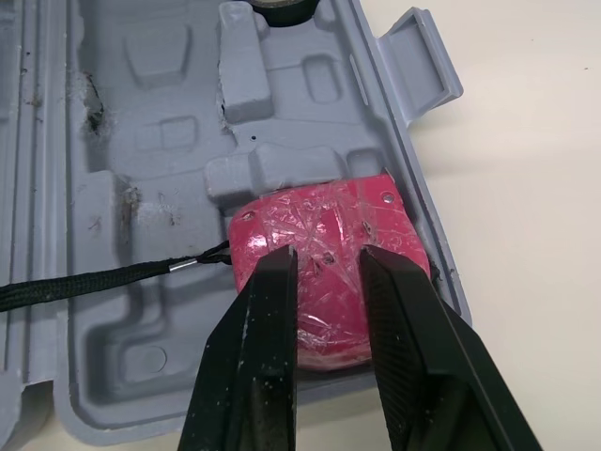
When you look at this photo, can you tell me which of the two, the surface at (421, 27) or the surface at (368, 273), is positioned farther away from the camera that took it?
surface at (421, 27)
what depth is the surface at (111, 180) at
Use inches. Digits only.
4.9
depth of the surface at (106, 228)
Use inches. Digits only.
4.7
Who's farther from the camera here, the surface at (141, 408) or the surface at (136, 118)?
surface at (136, 118)
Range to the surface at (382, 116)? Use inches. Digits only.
5.3
